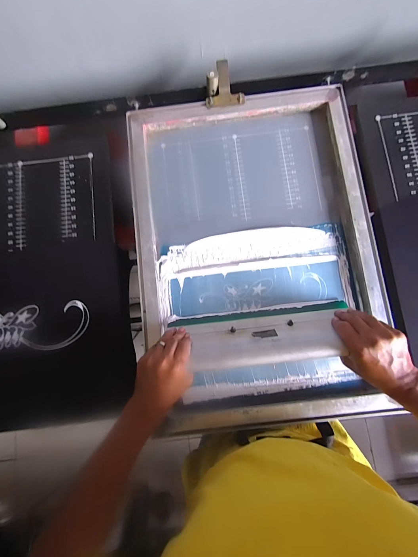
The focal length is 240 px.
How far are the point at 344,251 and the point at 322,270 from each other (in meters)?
0.061

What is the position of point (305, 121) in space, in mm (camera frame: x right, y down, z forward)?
(213, -342, 538)

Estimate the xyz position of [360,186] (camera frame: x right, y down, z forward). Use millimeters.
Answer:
(301, -182, 487)

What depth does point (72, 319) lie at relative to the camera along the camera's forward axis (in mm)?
497

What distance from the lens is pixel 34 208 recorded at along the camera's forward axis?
53.9 centimetres

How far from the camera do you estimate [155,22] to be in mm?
518

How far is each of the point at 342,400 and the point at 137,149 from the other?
635 millimetres

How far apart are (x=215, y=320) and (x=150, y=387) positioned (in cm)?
16.8

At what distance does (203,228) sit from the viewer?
0.516m

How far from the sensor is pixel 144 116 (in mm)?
529

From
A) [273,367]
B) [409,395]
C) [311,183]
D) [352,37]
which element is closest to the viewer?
[409,395]

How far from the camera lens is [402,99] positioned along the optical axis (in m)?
0.591

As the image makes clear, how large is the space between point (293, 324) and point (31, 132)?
72.1 cm

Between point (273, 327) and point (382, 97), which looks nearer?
point (273, 327)

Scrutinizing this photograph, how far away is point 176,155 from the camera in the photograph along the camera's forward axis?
0.543 m

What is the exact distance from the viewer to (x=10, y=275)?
1.686ft

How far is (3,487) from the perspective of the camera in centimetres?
126.4

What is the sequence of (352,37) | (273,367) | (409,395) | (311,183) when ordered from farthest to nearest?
(352,37), (311,183), (273,367), (409,395)

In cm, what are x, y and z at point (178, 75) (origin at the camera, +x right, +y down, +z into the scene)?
(-7.4, -49.2, 60.0)

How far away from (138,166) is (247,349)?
42.9 centimetres

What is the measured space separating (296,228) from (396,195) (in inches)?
8.67

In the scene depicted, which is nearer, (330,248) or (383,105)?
(330,248)

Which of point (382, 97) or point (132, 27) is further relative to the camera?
point (382, 97)
